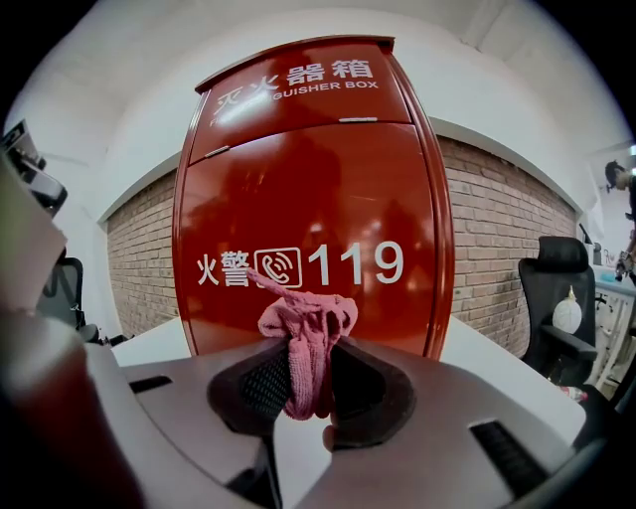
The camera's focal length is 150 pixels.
- If I'm looking through this camera, how far away is point [343, 130]? A rough figure will do. Answer in a sentence.
- It's roughly 118 mm from the lens.
- Depth of the cloth seen at [306, 342] from the viewer? A rough figure will do. Answer in a sentence.
- The depth is 89 mm.
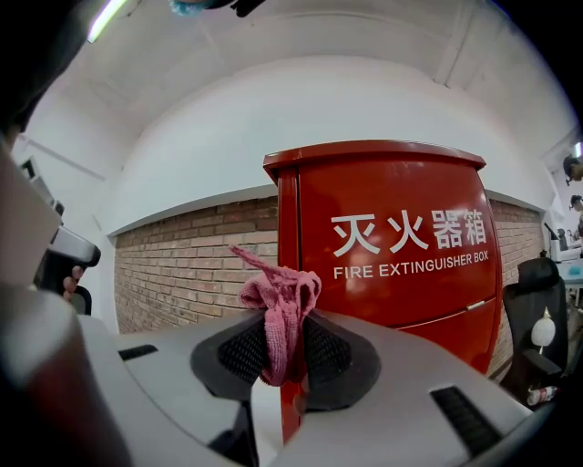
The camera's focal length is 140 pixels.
- If I'm looking through this camera, how far away is the pink cloth seen at [280, 309]? A rough figure will do. Answer in a sentence.
- It's roughly 89 mm from the lens.
- Depth of point [200, 215] from the viewer? A rough figure will do. Answer in a sentence.
- The depth is 719 mm.
